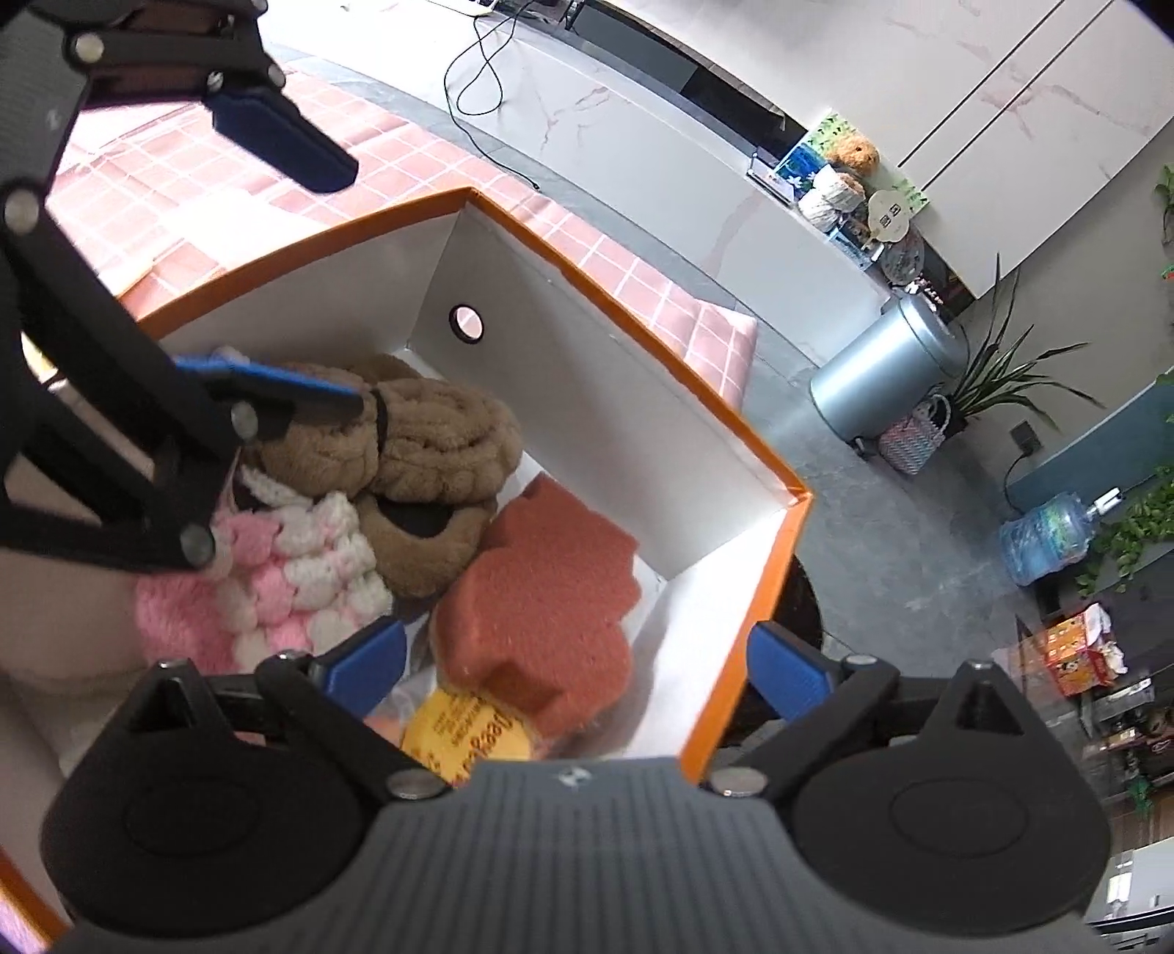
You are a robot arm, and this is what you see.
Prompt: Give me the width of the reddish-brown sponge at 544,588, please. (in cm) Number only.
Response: 7.7

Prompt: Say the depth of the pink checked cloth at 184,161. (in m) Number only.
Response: 0.295

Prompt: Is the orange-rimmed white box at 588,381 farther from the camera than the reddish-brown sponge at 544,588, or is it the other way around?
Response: orange-rimmed white box

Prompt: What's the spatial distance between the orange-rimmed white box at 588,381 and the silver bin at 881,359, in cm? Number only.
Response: 122.9

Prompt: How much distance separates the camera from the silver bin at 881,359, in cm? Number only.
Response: 118.9

